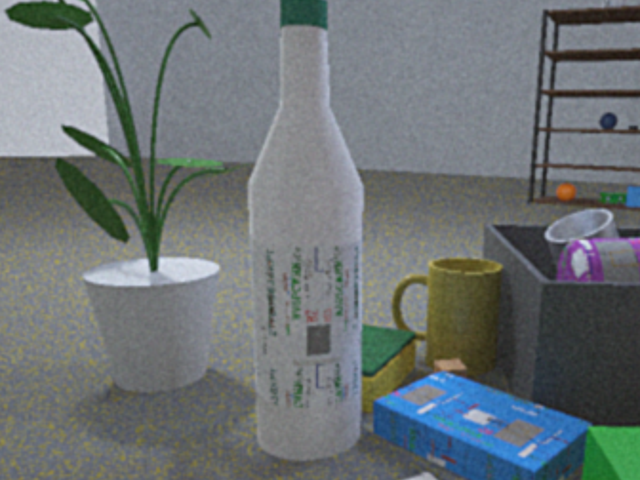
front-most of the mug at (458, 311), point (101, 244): mug at (458, 311)
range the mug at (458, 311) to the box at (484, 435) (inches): 6.5
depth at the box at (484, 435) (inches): 14.2
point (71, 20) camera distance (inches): 18.2
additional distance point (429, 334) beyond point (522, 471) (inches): 8.7
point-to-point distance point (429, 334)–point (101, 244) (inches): 33.4
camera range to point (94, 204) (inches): 15.2
